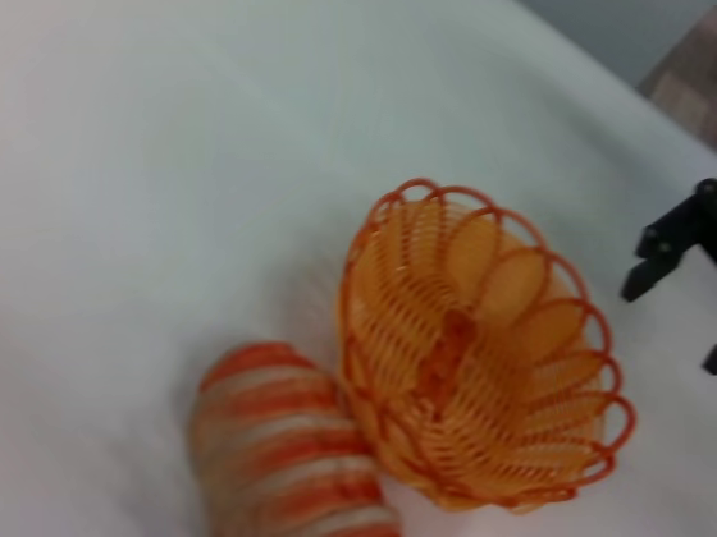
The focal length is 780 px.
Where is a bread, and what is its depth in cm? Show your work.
Pixel: (282, 459)
Edge pixels: (188, 439), (364, 439)
Apparent size = 364 - 188 = 176 px
Real size ≈ 6.1 cm
Depth = focal length * real size / apparent size = 780 * 6.1 / 176 = 27.0 cm
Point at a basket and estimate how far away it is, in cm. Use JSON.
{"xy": [410, 308], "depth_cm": 35.7}
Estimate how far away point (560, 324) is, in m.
0.38
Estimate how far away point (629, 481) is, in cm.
37.2
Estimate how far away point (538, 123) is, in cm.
59.3
